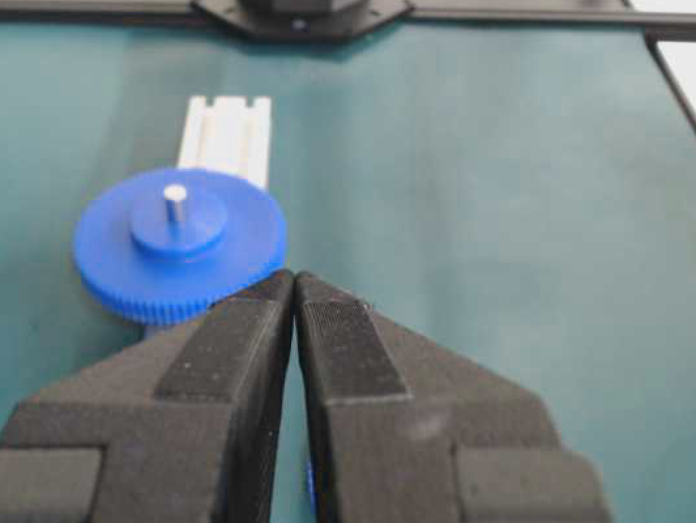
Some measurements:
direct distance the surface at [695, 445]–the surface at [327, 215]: 10.2 in
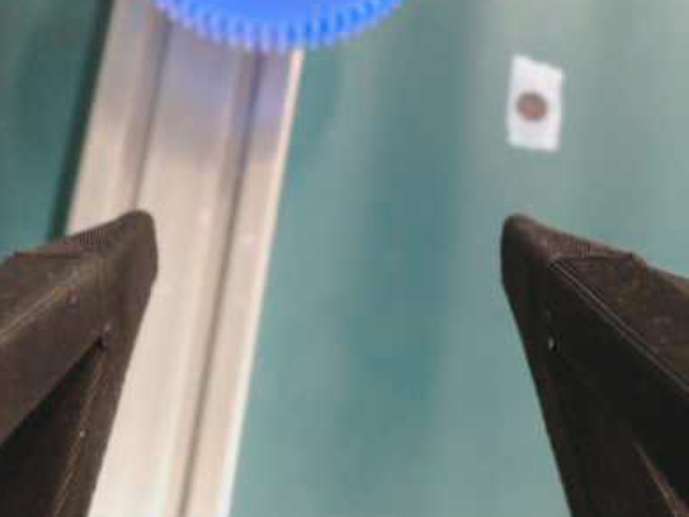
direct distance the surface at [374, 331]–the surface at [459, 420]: 1.5 in
